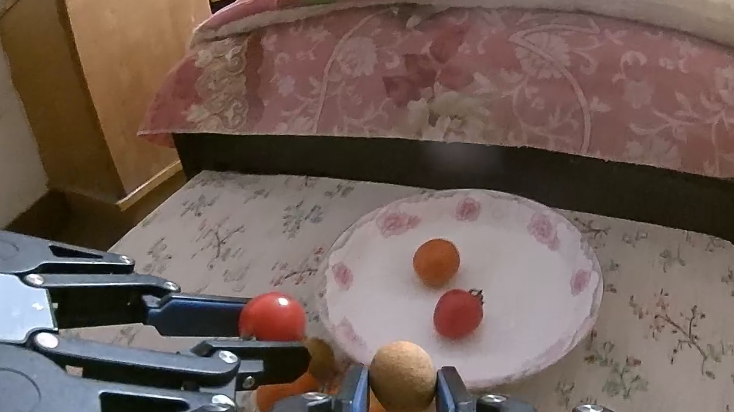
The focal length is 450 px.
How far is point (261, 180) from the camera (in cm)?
46.5
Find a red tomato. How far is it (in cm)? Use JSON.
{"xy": [273, 315], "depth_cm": 18.0}
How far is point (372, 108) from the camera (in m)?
0.39
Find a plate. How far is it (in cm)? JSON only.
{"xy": [533, 266], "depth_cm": 30.6}
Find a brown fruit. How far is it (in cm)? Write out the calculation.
Position in the image: (436, 260)
Endpoints: (418, 275), (456, 248)
Apparent size = sqrt((456 - 418)^2 + (275 - 248)^2) = 47 px
True size: about 3.2 cm
Depth = focal length * true size / apparent size = 450 * 3.2 / 47 = 30.6 cm
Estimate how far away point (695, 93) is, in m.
0.27
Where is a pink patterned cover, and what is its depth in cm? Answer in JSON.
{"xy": [606, 87], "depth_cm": 30.0}
